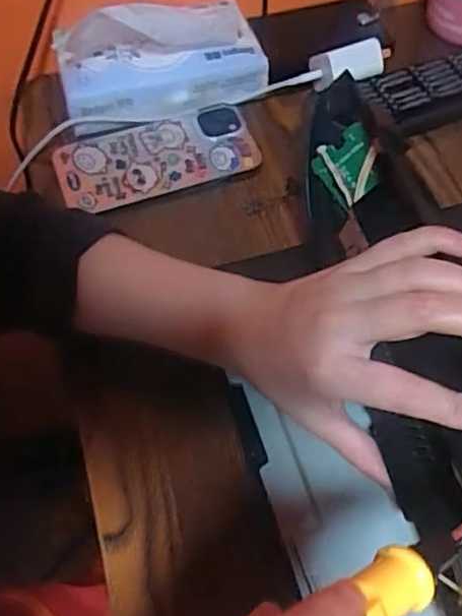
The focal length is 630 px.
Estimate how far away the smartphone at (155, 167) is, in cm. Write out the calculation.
Edge pixels: (57, 185), (251, 133)
True size across the line of sight ≈ 14.5 cm
Apparent size = sqrt((251 - 57)^2 + (185 - 133)^2) = 201 px
Distance = focal length * true size / apparent size = 630 * 14.5 / 201 = 45.4 cm
